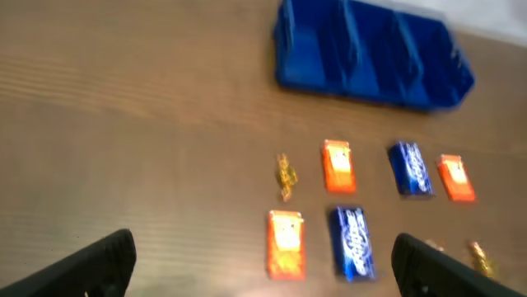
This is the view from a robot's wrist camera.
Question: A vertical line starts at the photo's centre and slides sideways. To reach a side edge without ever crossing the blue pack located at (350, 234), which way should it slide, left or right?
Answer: left

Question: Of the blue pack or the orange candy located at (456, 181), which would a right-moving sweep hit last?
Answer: the orange candy

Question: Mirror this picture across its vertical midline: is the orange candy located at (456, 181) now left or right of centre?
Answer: left

